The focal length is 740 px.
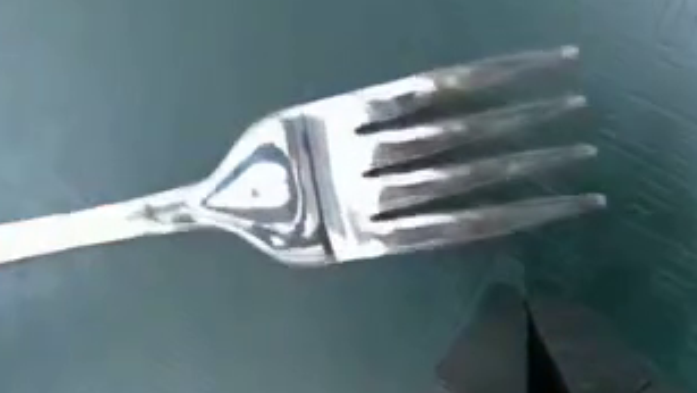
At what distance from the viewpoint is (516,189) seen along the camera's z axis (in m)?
0.11

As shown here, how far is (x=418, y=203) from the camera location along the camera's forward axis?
11.8 cm

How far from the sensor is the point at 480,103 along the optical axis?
11.3cm

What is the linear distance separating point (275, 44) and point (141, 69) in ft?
0.09

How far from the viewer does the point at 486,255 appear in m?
0.12

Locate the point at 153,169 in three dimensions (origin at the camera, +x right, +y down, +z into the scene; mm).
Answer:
(-35, -5, 138)

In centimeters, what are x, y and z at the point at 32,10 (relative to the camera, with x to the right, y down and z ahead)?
(-5.9, -3.5, 14.6)

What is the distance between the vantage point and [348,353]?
0.412 feet

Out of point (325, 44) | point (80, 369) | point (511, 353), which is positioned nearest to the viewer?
point (511, 353)

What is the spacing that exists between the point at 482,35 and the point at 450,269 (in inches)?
1.47

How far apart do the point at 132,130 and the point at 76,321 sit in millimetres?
38

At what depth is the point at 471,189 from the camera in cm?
11.5

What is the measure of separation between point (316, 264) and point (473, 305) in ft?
0.09

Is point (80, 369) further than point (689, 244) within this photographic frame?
Yes

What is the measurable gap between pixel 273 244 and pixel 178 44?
3.9cm

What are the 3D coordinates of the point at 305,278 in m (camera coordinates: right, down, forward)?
(-0.007, 0.014, 0.128)

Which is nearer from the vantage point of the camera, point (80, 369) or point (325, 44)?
point (325, 44)

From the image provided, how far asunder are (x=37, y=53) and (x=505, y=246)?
0.10 metres

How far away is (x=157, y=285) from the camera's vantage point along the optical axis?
0.456 feet

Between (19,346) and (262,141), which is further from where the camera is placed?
(19,346)

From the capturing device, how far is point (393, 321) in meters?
0.12

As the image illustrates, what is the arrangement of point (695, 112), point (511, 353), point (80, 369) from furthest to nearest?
1. point (80, 369)
2. point (695, 112)
3. point (511, 353)

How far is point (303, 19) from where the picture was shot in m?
0.12
